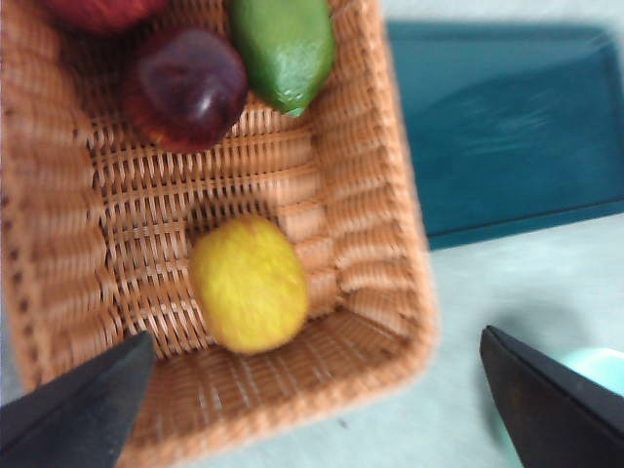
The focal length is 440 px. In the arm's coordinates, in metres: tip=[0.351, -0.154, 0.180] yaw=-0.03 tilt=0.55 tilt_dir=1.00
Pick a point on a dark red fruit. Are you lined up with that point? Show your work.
Dark red fruit: pixel (185, 80)
Where the gripper would land: (259, 315)
Gap right in the picture ≈ -0.038 m
Gap up in the picture ≈ 0.109 m
Picture right, in the arm's axes = (cos(yaw), sin(yaw)) = (cos(-0.03), sin(-0.03)) = (1.000, -0.030)
Picture up, in the arm's axes = (-sin(yaw), cos(yaw)) = (0.030, 1.000)
Move = gap right × picture right + gap up × picture up = -0.038 × (1.000, -0.030) + 0.109 × (0.030, 1.000) = (-0.035, 0.110) m
New position = tip + move = (0.351, -0.154) + (-0.035, 0.110) = (0.316, -0.044) m
Distance to move = √((-0.035)² + 0.110²) = 0.115 m
Lined up (within 0.02 m)? 0.115 ≥ 0.02, so no
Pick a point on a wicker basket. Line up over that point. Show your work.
Wicker basket: pixel (104, 210)
Where the gripper would land: (259, 315)
Gap right in the picture ≈ -0.079 m
Gap up in the picture ≈ 0.056 m
Picture right, in the arm's axes = (cos(yaw), sin(yaw)) = (cos(-0.03), sin(-0.03)) = (1.000, -0.030)
Picture up, in the arm's axes = (-sin(yaw), cos(yaw)) = (0.030, 1.000)
Move = gap right × picture right + gap up × picture up = -0.079 × (1.000, -0.030) + 0.056 × (0.030, 1.000) = (-0.077, 0.058) m
New position = tip + move = (0.351, -0.154) + (-0.077, 0.058) = (0.274, -0.096) m
Distance to move = √((-0.077)² + 0.058²) = 0.096 m
Lined up before the move (within 0.02 m)? 0.096 ≥ 0.02, so no
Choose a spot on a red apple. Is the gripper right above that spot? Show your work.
Red apple: pixel (98, 17)
Where the gripper would land: (259, 315)
Gap right in the picture ≈ -0.078 m
Gap up in the picture ≈ 0.141 m
Picture right, in the arm's axes = (cos(yaw), sin(yaw)) = (cos(-0.03), sin(-0.03)) = (1.000, -0.030)
Picture up, in the arm's axes = (-sin(yaw), cos(yaw)) = (0.030, 1.000)
Move = gap right × picture right + gap up × picture up = -0.078 × (1.000, -0.030) + 0.141 × (0.030, 1.000) = (-0.074, 0.143) m
New position = tip + move = (0.351, -0.154) + (-0.074, 0.143) = (0.277, -0.011) m
Distance to move = √((-0.074)² + 0.143²) = 0.161 m
Lined up (within 0.02 m)? 0.161 ≥ 0.02, so no
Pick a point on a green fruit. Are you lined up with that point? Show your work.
Green fruit: pixel (283, 38)
Where the gripper would land: (259, 315)
Gap right in the picture ≈ 0.009 m
Gap up in the picture ≈ 0.141 m
Picture right, in the arm's axes = (cos(yaw), sin(yaw)) = (cos(-0.03), sin(-0.03)) = (1.000, -0.030)
Picture up, in the arm's axes = (-sin(yaw), cos(yaw)) = (0.030, 1.000)
Move = gap right × picture right + gap up × picture up = 0.009 × (1.000, -0.030) + 0.141 × (0.030, 1.000) = (0.013, 0.141) m
New position = tip + move = (0.351, -0.154) + (0.013, 0.141) = (0.364, -0.013) m
Distance to move = √(0.013² + 0.141²) = 0.142 m
Lined up (within 0.02 m)? 0.142 ≥ 0.02, so no
